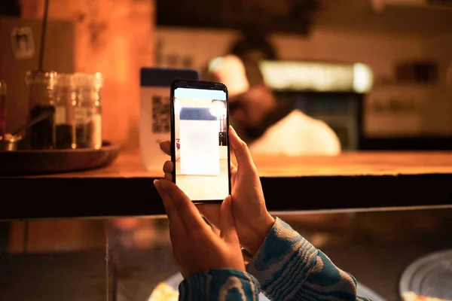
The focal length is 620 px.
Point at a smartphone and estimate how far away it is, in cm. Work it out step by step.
Position in the image: (200, 140)
Opposite edges: (196, 81), (205, 202)
Span in pixels = sqrt((205 - 196)^2 + (202 - 81)^2) = 121 px
Actual span ≈ 15.6 cm
Depth = focal length * actual span / span in pixels = 620 * 15.6 / 121 = 79.9 cm
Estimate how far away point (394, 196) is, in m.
0.88
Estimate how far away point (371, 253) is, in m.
1.02
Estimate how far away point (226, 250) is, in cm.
74.5
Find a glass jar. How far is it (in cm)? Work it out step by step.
Position in the image: (41, 106)
Opposite edges: (39, 71), (43, 149)
Span in pixels = sqrt((43 - 39)^2 + (149 - 71)^2) = 78 px
Actual span ≈ 11.1 cm
Depth = focal length * actual span / span in pixels = 620 * 11.1 / 78 = 88.2 cm
